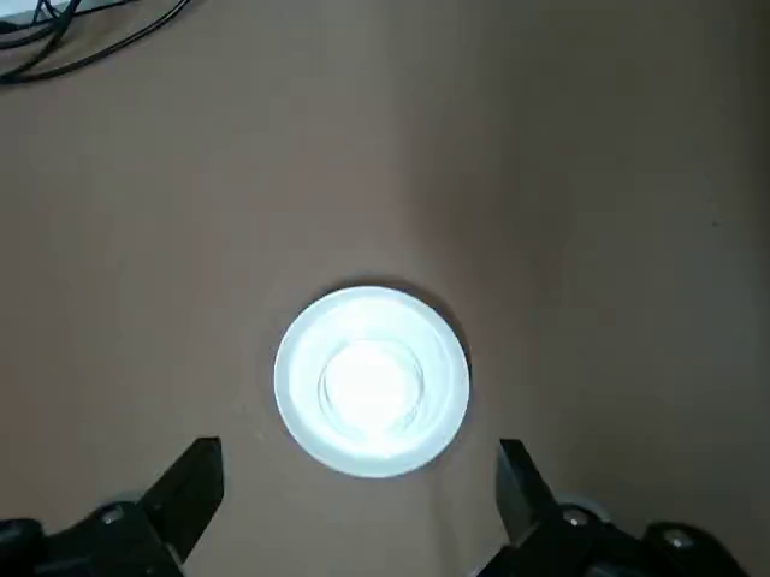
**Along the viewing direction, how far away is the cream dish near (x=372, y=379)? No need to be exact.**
Depth: 18 in.

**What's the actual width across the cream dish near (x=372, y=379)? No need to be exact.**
Just about 7 in.

